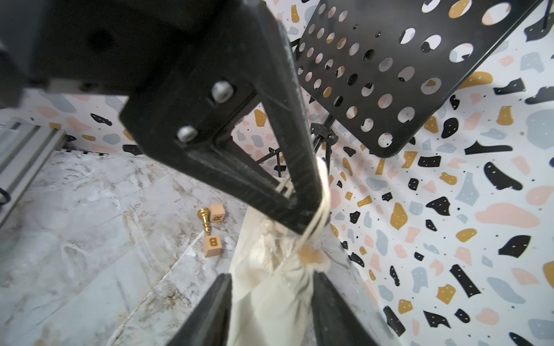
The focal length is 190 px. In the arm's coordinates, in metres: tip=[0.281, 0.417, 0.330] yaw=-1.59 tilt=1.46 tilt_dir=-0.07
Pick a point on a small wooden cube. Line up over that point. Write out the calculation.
Small wooden cube: pixel (212, 242)
Going straight down, the gripper lands: below the picture
Offset right in the picture ≈ -0.019 m
Offset up in the picture ≈ 0.210 m
Picture right, in the arm's axes = (cos(yaw), sin(yaw)) = (cos(-1.59), sin(-1.59)) = (-0.019, -1.000)
Picture up, in the arm's axes = (-sin(yaw), cos(yaw)) = (1.000, -0.019)
Move = offset right × picture right + offset up × picture up = -0.019 × (-0.019, -1.000) + 0.210 × (1.000, -0.019) = (0.210, 0.015) m
Target = tip + move = (0.281, 0.417) + (0.210, 0.015) = (0.491, 0.432) m
Distance to move = √(0.210² + 0.015²) = 0.211 m
Lined up before the move (within 0.02 m)? 0.211 ≥ 0.02, so no
